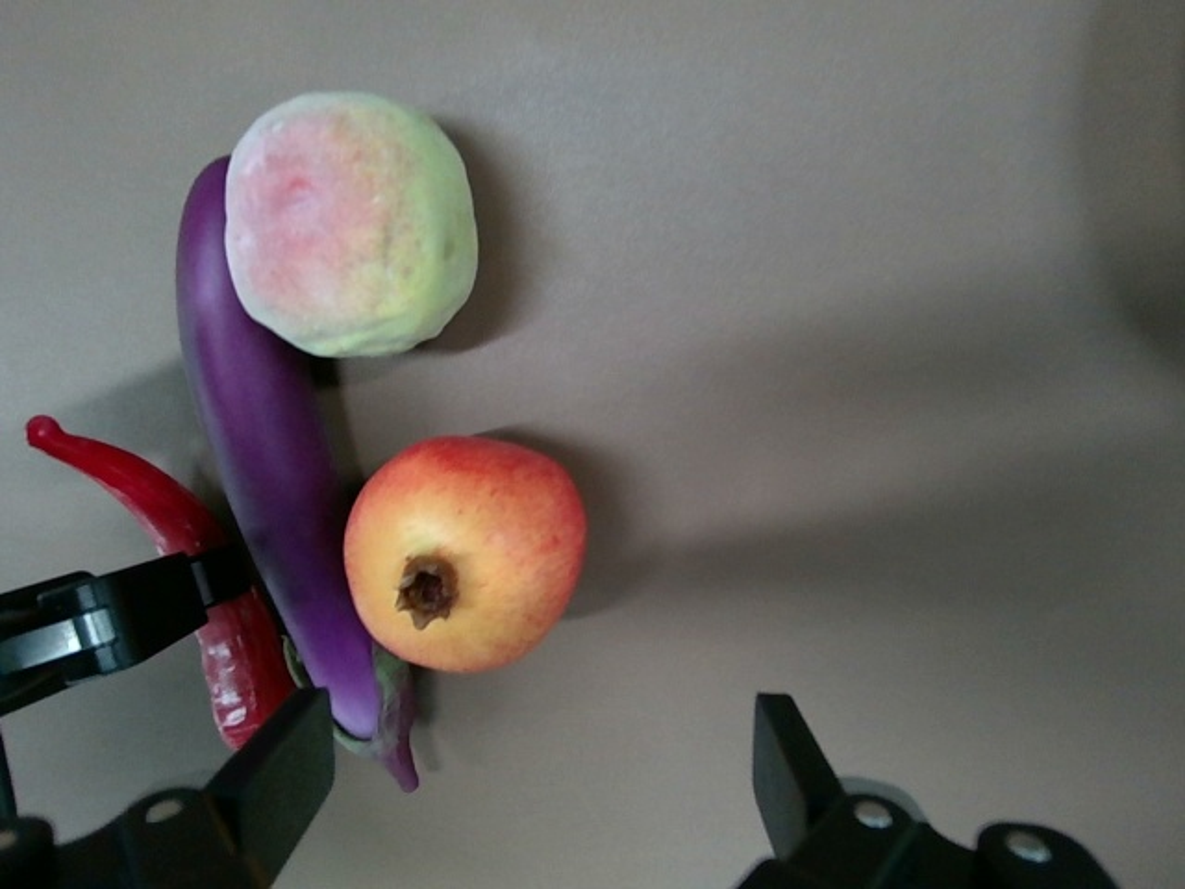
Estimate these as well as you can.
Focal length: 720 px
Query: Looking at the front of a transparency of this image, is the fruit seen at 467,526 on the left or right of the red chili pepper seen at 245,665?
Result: Right
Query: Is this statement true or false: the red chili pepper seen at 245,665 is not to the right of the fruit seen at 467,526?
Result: True
